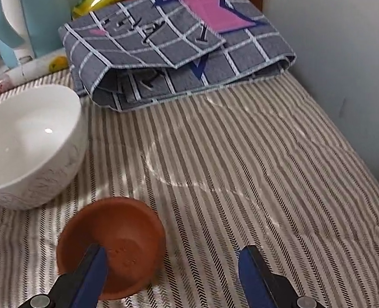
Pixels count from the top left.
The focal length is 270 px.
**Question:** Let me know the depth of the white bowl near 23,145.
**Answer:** 22.6 centimeters

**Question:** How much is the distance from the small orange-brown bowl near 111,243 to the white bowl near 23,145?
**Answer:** 14.1 centimeters

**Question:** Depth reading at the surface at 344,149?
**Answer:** 23.9 centimeters

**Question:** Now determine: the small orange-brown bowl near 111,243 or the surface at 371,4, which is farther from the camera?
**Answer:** The surface at 371,4

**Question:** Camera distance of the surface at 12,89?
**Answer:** 34.8 centimeters

